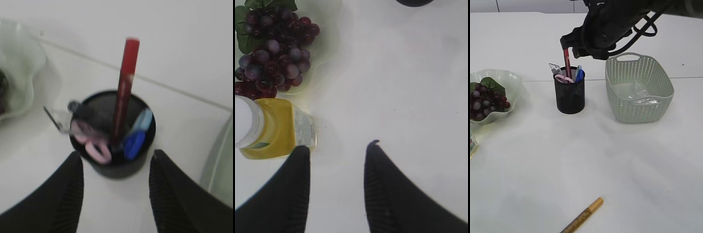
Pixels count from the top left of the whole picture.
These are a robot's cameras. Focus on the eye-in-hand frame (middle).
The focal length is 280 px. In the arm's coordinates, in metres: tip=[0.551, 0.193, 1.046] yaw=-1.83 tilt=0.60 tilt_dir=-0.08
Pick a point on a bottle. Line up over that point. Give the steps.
Bottle: pixel (256, 130)
Spot straight below the gripper: (357, 158)
Error right in the picture ~ -0.072 m
Error up in the picture ~ 0.023 m
Picture right, in the arm's axes = (cos(yaw), sin(yaw)) = (cos(-1.83), sin(-1.83)) = (-0.256, -0.967)
Picture up, in the arm's axes = (-sin(yaw), cos(yaw)) = (0.967, -0.256)
Move = error right * picture right + error up * picture up = -0.072 * (-0.256, -0.967) + 0.023 * (0.967, -0.256) = (0.041, 0.064) m
Goal = tip + move = (0.551, 0.193) + (0.041, 0.064) = (0.592, 0.257) m
Length of the move = sqrt(0.041**2 + 0.064**2) = 0.076 m
Lined up before the move (within 0.02 m)? 0.076 >= 0.02, so no
